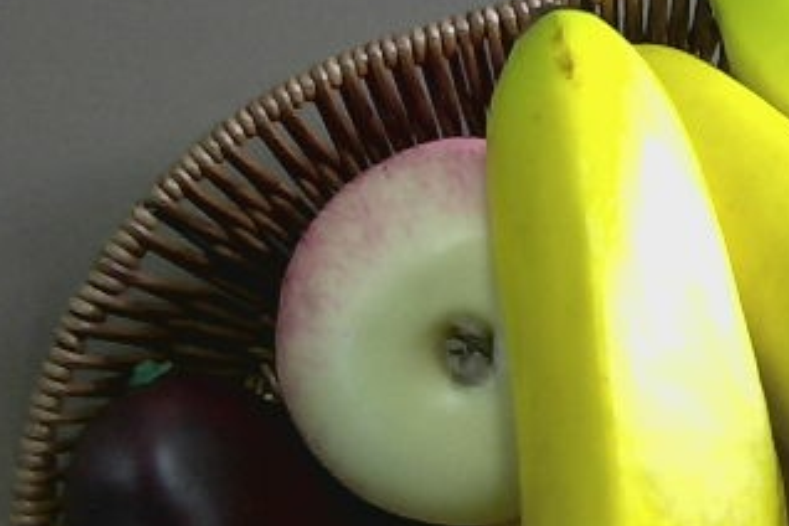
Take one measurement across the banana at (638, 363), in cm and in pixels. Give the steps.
Actual size ≈ 3.9 cm
Endpoints: (512, 372), (753, 356)
Size in the image = √((753 - 512)² + (372 - 356)²) = 242 px
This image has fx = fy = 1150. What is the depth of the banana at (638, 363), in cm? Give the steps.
Depth = focal length · actual size / size in the image = 1150 · 3.9 / 242 = 18.5 cm
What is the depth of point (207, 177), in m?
0.256
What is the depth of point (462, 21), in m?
0.257
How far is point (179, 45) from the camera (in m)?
0.299
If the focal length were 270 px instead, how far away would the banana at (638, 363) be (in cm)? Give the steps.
Depth = focal length · actual size / size in the image = 270 · 3.9 / 242 = 4.4 cm
